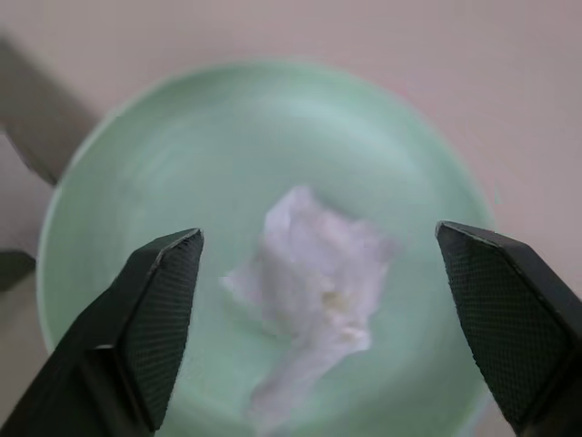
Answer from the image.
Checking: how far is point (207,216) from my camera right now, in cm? Approx. 16.3 cm
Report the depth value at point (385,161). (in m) Approx. 0.191 m
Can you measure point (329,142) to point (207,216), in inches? Approx. 3.1 in
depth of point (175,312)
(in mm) Approx. 78 mm
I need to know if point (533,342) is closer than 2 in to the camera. No
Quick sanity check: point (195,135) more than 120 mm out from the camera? Yes
